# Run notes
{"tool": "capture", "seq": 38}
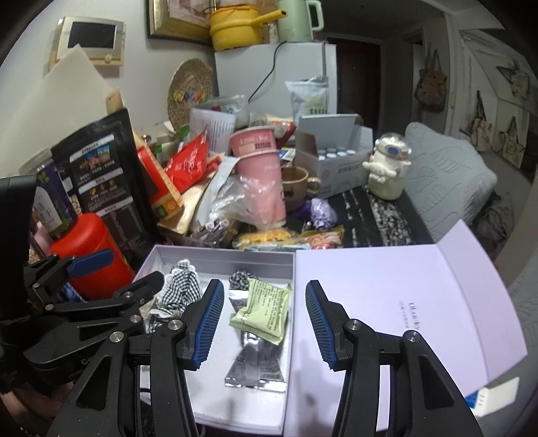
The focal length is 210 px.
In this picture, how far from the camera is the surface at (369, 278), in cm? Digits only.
21.6

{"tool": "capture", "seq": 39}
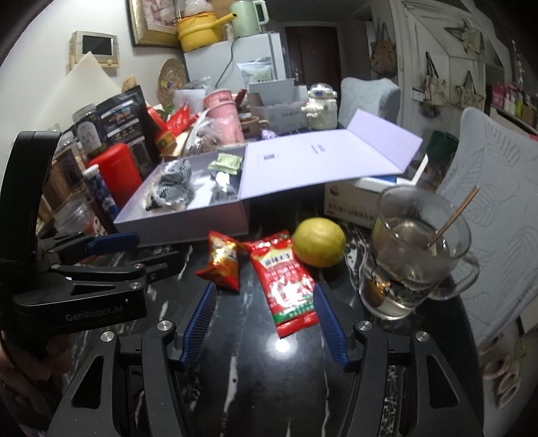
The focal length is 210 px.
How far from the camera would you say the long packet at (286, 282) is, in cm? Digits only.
21.7

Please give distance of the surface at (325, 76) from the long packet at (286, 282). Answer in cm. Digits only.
398.7

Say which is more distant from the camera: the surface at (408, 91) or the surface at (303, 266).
surface at (408, 91)

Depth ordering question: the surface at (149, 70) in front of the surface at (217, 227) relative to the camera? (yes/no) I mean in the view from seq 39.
no

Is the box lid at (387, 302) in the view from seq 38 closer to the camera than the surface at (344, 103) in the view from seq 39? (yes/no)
yes

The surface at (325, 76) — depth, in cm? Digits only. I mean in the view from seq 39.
284.7

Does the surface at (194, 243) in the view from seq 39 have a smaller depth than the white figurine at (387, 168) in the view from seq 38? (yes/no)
yes

